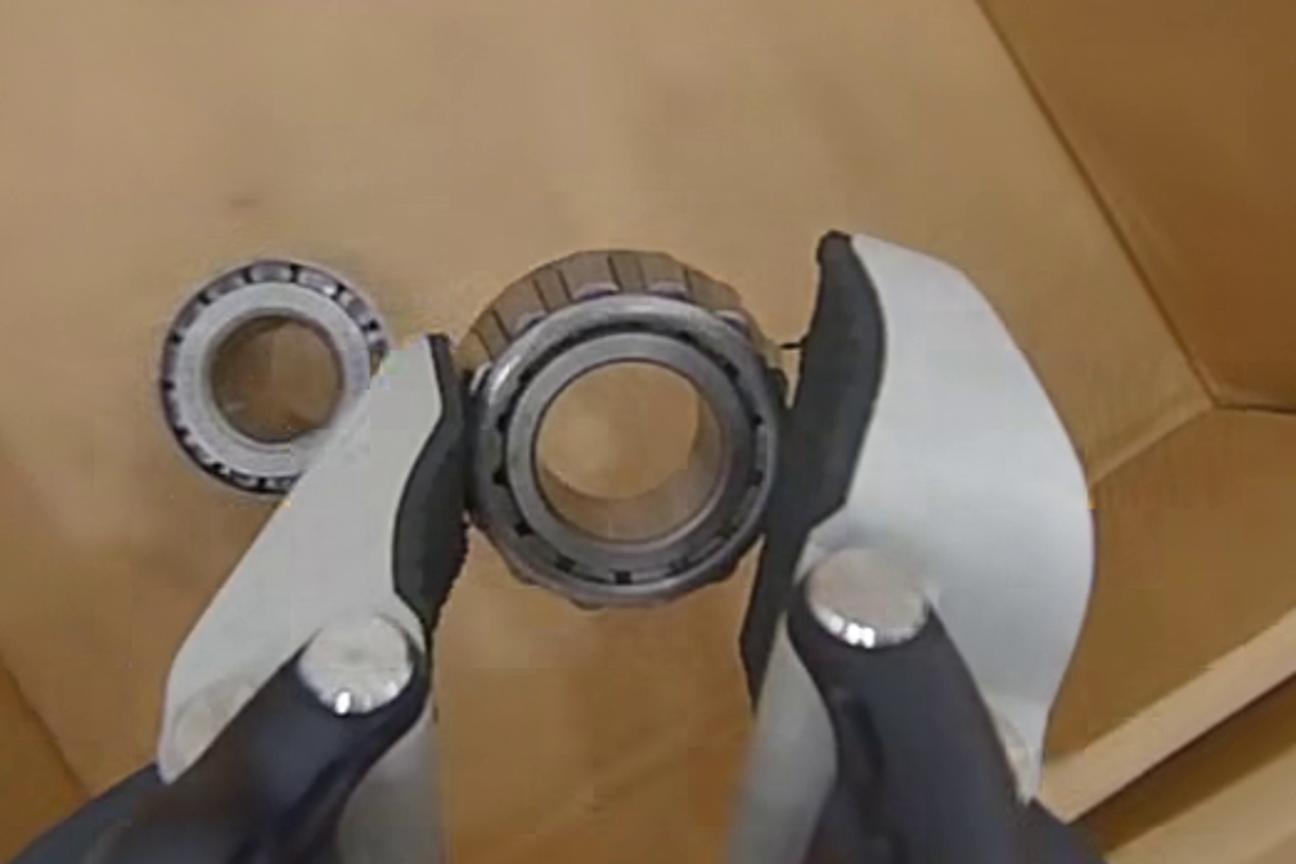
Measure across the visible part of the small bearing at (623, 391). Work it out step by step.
Real size ≈ 3.7 cm
Edge pixels: (617, 251), (634, 601)
Size in pixels = sqrt((634 - 617)^2 + (601 - 251)^2) = 350 px
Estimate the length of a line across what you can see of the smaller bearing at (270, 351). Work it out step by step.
Real size ≈ 3.6 cm
Edge pixels: (191, 459), (329, 271)
Size in pixels = sqrt((329 - 191)^2 + (459 - 271)^2) = 233 px
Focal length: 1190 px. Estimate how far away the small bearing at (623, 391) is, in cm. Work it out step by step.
Depth = focal length * real size / size in pixels = 1190 * 3.7 / 350 = 12.6 cm
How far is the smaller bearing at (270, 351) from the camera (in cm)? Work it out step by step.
Depth = focal length * real size / size in pixels = 1190 * 3.6 / 233 = 18.4 cm
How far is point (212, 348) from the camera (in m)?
0.181
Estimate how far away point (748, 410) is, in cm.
12.3
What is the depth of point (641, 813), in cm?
18.5
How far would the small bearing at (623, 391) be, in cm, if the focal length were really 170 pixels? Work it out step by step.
Depth = focal length * real size / size in pixels = 170 * 3.7 / 350 = 1.8 cm
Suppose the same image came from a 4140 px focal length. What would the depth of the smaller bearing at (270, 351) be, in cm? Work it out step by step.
Depth = focal length * real size / size in pixels = 4140 * 3.6 / 233 = 64.0 cm
